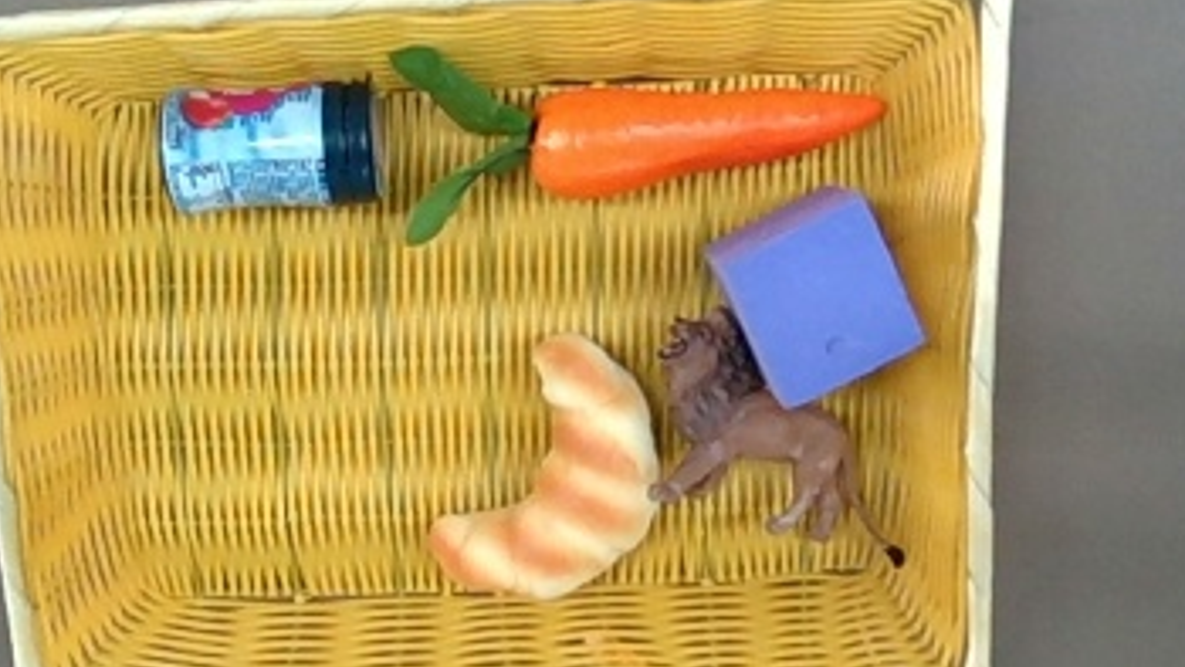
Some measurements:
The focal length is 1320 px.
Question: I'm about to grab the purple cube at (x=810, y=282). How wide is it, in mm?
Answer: About 60 mm, judging by the image.

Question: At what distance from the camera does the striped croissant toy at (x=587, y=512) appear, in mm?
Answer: 528 mm or so.

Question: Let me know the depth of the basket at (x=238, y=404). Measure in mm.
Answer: Somewhere near 554 mm.

